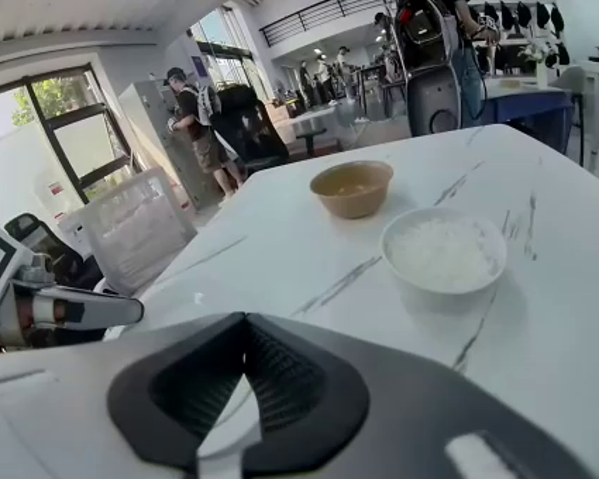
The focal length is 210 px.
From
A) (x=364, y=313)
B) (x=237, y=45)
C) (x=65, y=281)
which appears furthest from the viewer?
(x=237, y=45)

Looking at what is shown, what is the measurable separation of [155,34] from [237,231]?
4.132 meters

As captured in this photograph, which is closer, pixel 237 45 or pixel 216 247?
pixel 216 247

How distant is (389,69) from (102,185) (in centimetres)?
399.7

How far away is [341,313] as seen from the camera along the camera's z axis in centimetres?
19.4

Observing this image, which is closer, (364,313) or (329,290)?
(364,313)

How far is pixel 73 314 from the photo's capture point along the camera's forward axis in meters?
0.120

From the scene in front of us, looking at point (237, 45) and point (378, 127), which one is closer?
point (378, 127)

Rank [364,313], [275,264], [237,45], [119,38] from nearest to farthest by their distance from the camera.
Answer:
[364,313]
[275,264]
[119,38]
[237,45]

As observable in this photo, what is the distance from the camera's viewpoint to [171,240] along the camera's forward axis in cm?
79.7

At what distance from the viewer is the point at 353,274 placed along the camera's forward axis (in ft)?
0.745

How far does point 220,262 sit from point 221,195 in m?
2.784

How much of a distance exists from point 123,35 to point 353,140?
359.2 cm

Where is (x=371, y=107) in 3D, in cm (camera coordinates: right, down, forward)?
(130.5, -214.6, 321.6)

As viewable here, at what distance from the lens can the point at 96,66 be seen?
54.22 inches

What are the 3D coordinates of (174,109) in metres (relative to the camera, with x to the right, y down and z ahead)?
(-1.564, -1.690, 2.108)

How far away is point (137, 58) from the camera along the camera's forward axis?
71.24 inches

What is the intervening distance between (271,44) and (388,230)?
22.554 ft

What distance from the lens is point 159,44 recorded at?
2084mm

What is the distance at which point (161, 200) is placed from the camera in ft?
2.410

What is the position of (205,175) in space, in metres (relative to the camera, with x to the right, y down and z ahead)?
(-1.293, -0.888, 2.660)

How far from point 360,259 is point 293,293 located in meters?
0.081

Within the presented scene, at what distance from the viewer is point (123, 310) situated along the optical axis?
16.1cm
